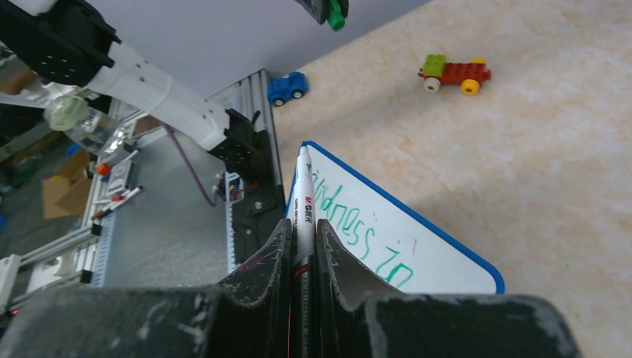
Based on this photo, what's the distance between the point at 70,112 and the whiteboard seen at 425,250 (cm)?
The distance is about 92.1 cm.
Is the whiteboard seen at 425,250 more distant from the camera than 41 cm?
no
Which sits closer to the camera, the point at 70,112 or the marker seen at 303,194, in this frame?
The marker seen at 303,194.
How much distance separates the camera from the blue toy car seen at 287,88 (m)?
I'd say 0.720 m.
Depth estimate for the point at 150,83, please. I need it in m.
0.444 m from the camera.
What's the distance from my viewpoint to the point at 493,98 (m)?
The depth is 0.530 m.
